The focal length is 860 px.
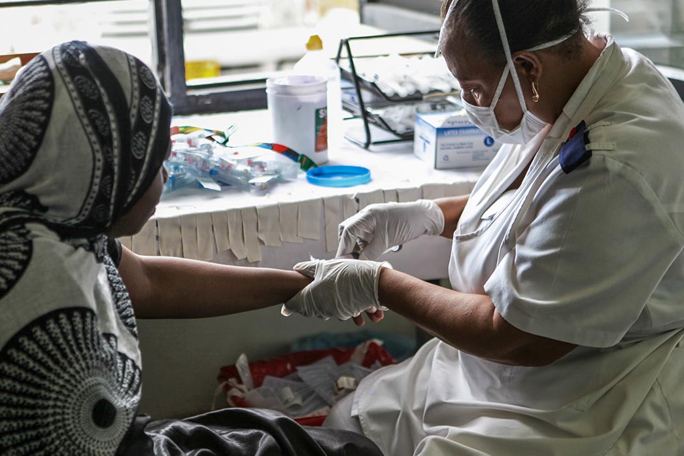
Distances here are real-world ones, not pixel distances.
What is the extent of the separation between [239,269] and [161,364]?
0.61m

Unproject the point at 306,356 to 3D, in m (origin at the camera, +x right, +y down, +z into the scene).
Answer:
(-0.09, 0.32, 2.13)

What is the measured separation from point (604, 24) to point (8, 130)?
91.1 inches

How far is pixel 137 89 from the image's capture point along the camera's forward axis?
108cm

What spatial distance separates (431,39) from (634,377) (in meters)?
1.95

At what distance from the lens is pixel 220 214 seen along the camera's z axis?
1.76 metres

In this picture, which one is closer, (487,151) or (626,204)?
(626,204)

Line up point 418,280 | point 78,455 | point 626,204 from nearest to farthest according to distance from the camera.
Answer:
point 78,455 < point 626,204 < point 418,280

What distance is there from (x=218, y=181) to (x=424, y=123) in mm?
505

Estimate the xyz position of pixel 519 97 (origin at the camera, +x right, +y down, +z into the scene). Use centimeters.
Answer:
(29, -21, 143)

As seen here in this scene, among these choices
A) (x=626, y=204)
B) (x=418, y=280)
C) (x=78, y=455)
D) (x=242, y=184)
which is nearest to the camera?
(x=78, y=455)

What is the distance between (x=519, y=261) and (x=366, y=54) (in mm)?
1245

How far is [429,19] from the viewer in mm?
3962

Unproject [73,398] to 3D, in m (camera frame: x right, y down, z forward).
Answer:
(-0.31, 0.19, 0.97)

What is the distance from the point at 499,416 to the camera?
1.44 m

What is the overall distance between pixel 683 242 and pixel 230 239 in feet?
2.91

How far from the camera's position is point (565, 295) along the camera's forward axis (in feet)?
4.20

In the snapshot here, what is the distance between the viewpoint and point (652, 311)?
1.35 meters

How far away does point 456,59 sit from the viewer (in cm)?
144

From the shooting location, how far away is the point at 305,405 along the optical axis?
190 centimetres

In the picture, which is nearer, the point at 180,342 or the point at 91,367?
the point at 91,367

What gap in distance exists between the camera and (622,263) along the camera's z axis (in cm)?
126

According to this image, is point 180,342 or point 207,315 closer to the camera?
point 207,315
